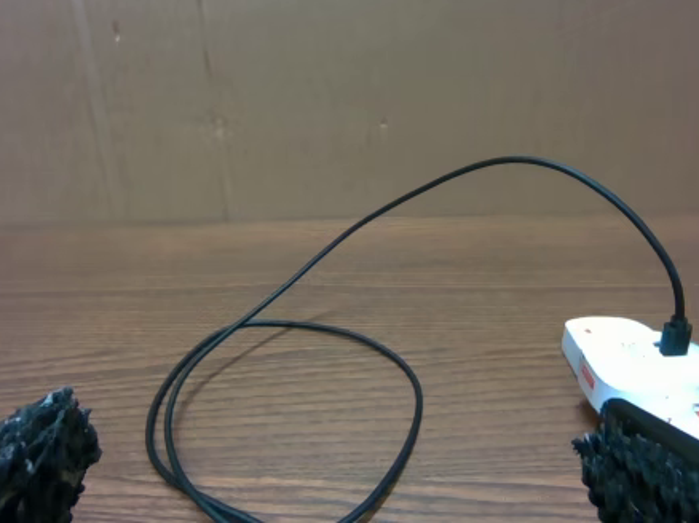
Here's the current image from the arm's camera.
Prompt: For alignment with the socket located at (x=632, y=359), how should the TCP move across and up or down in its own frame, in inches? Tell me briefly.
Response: Move 6.5in to the right and 4.7in down.

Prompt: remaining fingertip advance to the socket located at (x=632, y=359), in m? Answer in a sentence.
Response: Projected onto the approach axis, the distance from the fingertips to the socket located at (x=632, y=359) comes to 0.170m.

